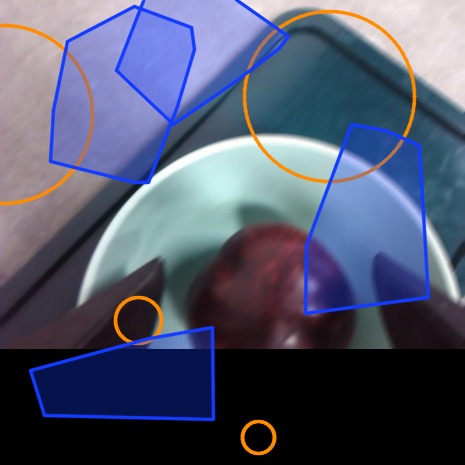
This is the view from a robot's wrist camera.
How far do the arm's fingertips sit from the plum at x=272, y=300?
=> 1.0 centimeters
